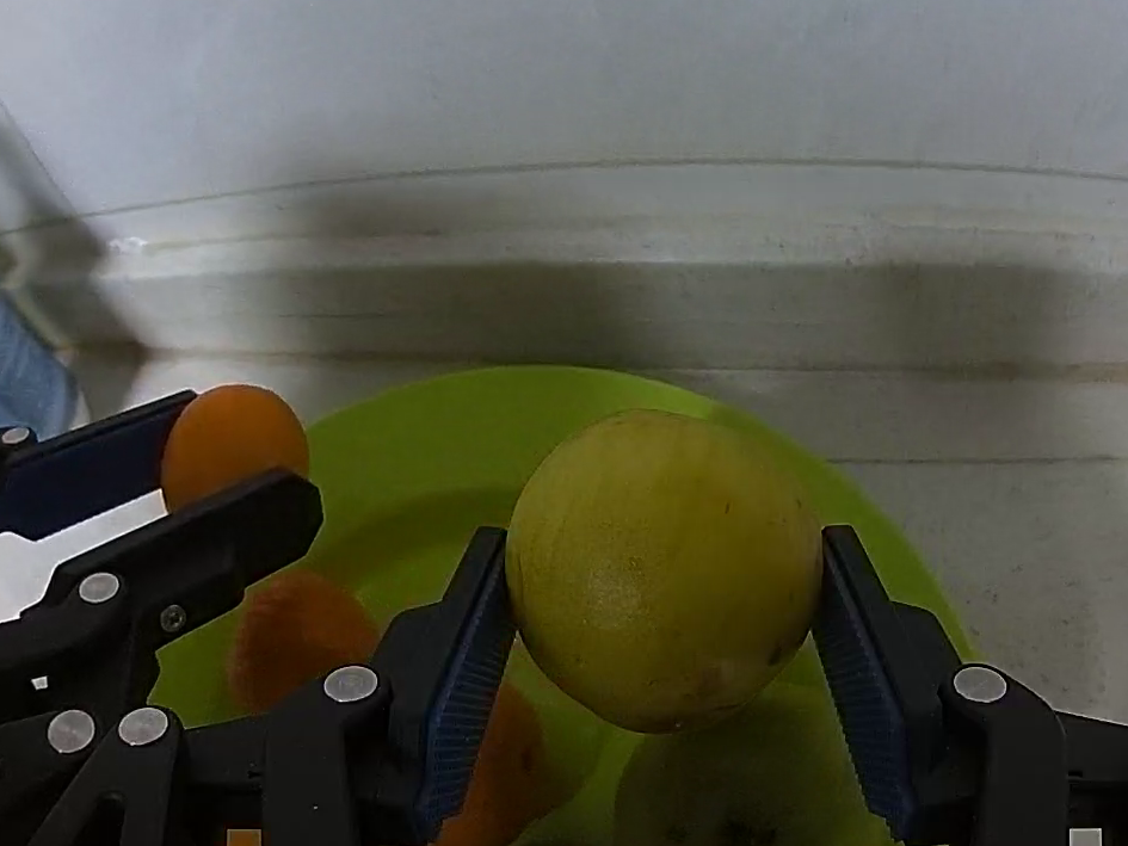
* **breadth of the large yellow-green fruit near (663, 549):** 4.6 cm
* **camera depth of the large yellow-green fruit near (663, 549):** 9.3 cm
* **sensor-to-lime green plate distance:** 18.5 cm
